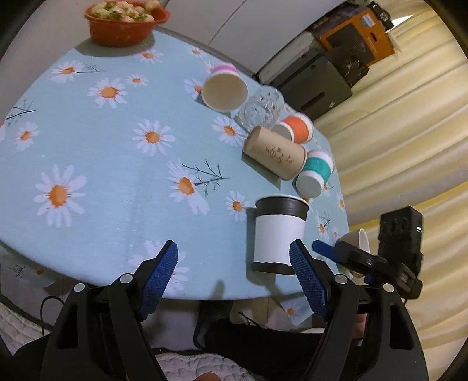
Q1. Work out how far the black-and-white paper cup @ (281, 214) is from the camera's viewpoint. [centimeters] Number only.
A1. 20.3

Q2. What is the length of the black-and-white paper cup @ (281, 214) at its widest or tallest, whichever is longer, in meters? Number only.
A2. 0.092

